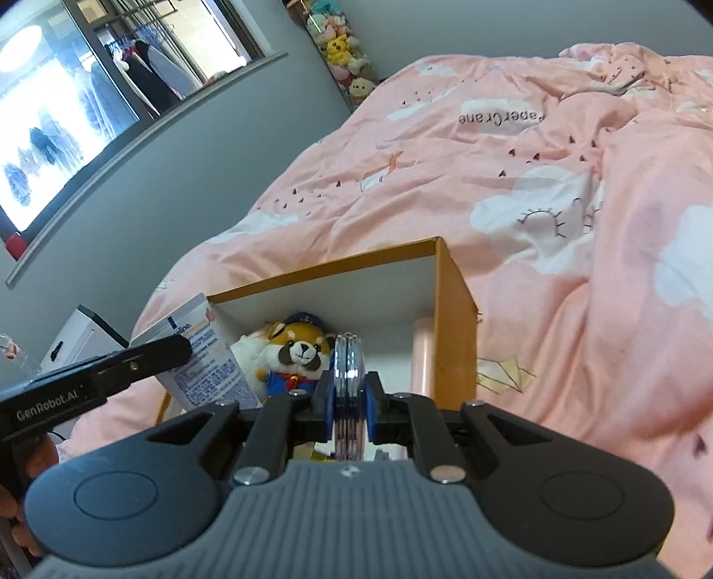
Q: I'm trying to tell which is farther from the camera, the spot at [518, 149] or the spot at [360, 89].
A: the spot at [360, 89]
Q: Compute the depth of the spot at [384, 39] in camera coordinates. A rough figure will do.
A: 165 centimeters
Q: Which of the spot at [131, 292] or the spot at [453, 235] is the shorter distance from the camera?
A: the spot at [453, 235]
Q: Would the spot at [153, 499] be more than 2 centimeters from the camera in this shot?
A: yes
